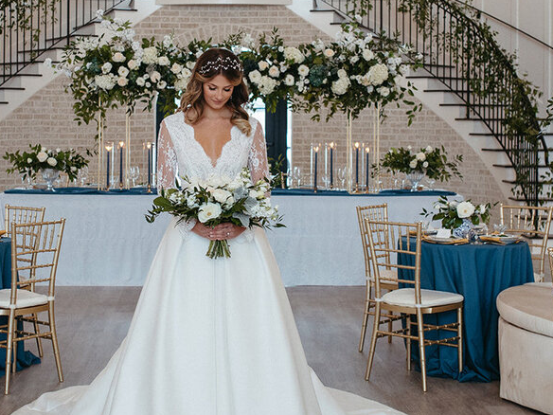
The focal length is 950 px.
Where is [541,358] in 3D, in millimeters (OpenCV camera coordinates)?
(1351, 771, 5008)

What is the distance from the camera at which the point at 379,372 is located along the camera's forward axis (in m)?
5.82

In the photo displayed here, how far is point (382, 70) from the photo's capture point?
8455 millimetres

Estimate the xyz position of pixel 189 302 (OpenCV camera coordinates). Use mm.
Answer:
(-359, 393, 3938)

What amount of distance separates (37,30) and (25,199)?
4.85 meters

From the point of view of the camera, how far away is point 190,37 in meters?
12.5

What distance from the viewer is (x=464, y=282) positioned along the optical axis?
5875 mm

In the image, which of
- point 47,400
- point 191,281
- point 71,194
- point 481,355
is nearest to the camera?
point 191,281

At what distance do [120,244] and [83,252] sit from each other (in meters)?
0.34

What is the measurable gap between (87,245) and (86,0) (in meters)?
6.16

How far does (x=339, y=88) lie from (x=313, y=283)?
69.7 inches

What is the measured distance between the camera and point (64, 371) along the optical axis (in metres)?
5.63

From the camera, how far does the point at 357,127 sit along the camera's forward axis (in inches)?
496

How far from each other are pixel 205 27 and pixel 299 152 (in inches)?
85.1

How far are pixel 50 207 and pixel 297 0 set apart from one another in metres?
5.47

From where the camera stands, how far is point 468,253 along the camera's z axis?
5893 millimetres

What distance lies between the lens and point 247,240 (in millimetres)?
4017

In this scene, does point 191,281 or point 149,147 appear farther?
point 149,147

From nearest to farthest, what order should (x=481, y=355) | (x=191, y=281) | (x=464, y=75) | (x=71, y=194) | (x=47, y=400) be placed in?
1. (x=191, y=281)
2. (x=47, y=400)
3. (x=481, y=355)
4. (x=71, y=194)
5. (x=464, y=75)

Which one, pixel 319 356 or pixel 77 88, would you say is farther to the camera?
pixel 77 88

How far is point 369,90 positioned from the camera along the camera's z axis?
8636 millimetres

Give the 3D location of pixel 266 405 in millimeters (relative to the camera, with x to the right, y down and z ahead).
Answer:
(-43, 802, 3897)

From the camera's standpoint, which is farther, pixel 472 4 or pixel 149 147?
pixel 472 4
